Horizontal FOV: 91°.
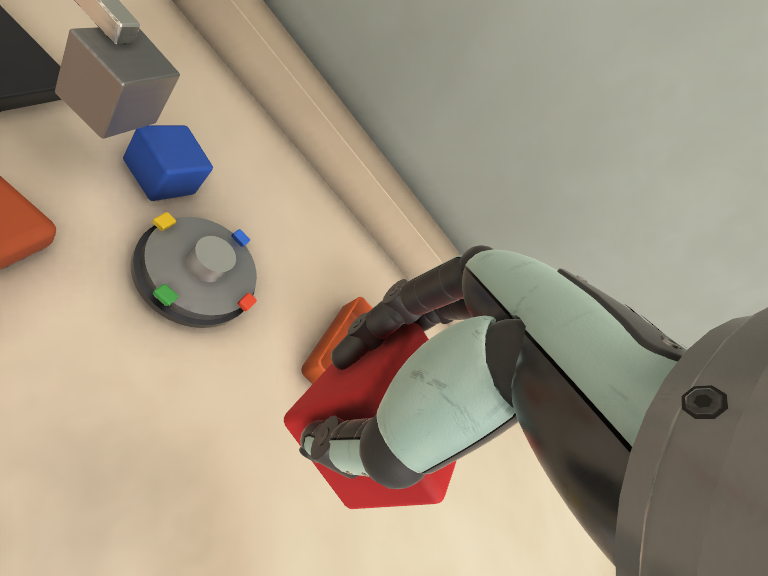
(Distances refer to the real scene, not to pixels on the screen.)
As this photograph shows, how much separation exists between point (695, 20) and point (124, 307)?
0.618m

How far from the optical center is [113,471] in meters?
0.262

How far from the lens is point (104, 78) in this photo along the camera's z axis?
236 millimetres

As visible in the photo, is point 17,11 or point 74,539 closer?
point 74,539

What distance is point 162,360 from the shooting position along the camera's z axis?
0.312m

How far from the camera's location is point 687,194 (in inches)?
18.89

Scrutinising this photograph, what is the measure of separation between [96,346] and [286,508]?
208 millimetres

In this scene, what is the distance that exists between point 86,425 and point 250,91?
0.455m

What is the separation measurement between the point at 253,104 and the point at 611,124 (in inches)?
18.52

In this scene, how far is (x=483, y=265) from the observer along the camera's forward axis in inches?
4.06

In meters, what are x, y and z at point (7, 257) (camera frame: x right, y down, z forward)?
(-0.251, -0.020, 0.250)

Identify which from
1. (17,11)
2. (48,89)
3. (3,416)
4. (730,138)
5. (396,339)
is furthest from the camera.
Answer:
(730,138)

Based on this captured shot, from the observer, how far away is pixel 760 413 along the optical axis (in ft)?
0.109

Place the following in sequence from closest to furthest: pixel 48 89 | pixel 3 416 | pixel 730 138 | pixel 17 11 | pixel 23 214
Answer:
pixel 3 416, pixel 23 214, pixel 48 89, pixel 17 11, pixel 730 138

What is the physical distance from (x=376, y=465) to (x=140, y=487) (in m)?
0.269

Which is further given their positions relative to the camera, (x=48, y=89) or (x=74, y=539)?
(x=48, y=89)

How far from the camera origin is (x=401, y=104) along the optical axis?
53.2 centimetres

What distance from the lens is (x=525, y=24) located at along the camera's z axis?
436 mm

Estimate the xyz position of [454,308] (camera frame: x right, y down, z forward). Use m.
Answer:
(0.028, 0.008, 0.150)

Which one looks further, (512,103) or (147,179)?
(512,103)

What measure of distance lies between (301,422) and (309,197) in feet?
1.418

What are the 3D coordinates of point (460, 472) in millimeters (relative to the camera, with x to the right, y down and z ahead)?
(107, 257, 522)

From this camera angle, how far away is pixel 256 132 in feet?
1.651
